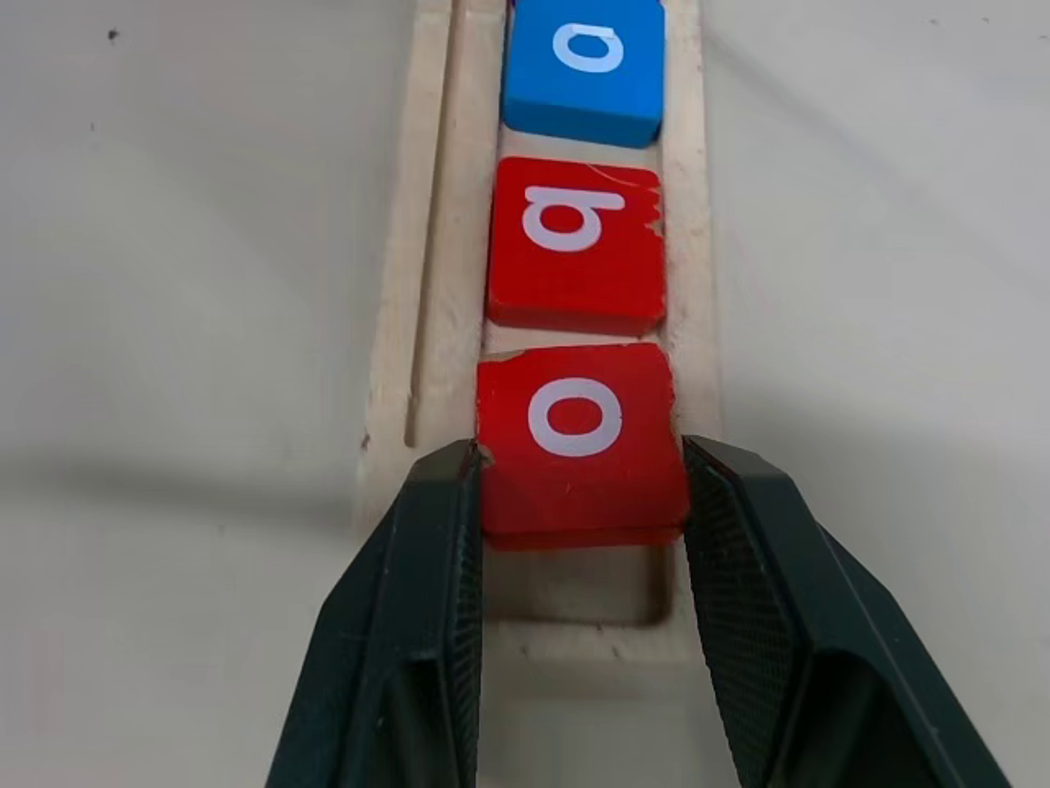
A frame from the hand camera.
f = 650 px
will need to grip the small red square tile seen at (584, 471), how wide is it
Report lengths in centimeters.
About 2.7 cm.

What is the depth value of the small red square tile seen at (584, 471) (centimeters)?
About 9.1 cm.

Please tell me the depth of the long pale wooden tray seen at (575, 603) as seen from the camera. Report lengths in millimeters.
About 103 mm.

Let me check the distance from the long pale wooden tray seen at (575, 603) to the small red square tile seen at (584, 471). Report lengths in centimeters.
About 2.6 cm.

